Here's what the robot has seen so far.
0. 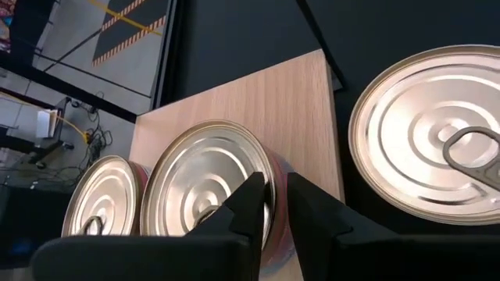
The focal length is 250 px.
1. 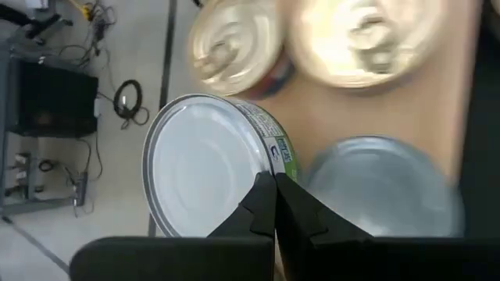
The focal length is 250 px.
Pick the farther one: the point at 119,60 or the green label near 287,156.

point at 119,60

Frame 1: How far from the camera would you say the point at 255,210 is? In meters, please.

0.069

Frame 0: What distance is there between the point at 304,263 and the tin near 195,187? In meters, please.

0.073

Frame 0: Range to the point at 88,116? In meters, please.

2.410

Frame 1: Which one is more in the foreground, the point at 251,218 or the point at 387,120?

point at 251,218

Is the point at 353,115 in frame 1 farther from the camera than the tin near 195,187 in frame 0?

Yep.

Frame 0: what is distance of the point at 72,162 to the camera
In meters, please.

2.291

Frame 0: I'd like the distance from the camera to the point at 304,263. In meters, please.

0.083

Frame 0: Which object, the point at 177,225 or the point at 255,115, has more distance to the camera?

point at 255,115

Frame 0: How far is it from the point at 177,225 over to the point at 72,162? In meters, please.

2.687

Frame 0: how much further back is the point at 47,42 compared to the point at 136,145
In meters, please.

3.391

